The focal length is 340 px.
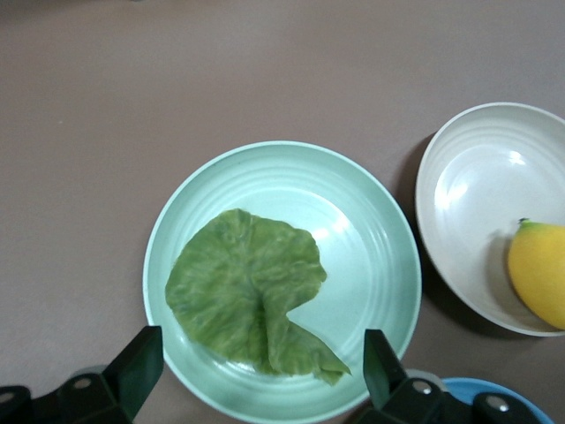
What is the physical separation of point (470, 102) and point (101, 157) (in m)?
0.340

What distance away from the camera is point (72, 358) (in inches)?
9.38

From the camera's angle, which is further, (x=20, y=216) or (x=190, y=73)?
(x=190, y=73)

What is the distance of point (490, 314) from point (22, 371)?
0.345 m

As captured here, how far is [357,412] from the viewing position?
10.17 inches

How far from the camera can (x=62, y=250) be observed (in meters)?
0.252

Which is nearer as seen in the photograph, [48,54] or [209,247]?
[209,247]

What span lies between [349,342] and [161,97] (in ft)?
0.823

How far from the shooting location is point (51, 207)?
0.257 m

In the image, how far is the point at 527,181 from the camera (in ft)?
1.044

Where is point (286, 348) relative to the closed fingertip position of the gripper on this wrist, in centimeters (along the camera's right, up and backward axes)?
(1.1, -3.0, -7.5)

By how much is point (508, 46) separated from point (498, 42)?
12 mm

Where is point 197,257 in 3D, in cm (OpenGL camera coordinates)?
(-6.5, -3.1, -25.2)

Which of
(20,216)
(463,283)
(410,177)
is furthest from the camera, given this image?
(410,177)

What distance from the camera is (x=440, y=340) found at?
278mm

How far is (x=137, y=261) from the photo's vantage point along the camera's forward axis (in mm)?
258

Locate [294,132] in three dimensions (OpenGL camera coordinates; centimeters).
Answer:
(0.8, 7.3, -29.9)

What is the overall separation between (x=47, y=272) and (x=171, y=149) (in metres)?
0.129

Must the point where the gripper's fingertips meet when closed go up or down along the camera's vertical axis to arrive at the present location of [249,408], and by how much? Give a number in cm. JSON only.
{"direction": "down", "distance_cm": 6.7}

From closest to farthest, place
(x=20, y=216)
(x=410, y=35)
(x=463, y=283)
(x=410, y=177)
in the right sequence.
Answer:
(x=20, y=216), (x=463, y=283), (x=410, y=177), (x=410, y=35)

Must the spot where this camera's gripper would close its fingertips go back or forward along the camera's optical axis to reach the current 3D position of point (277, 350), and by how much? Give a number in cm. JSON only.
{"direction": "forward", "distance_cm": 7.0}

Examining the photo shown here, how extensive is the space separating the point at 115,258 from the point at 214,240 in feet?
0.251

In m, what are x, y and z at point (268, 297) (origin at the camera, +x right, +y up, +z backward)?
(-0.012, -0.058, -0.245)

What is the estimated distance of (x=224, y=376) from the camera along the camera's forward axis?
238mm

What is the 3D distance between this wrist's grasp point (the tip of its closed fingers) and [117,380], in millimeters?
68

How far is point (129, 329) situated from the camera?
0.813 ft

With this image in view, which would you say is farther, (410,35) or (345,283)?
(410,35)
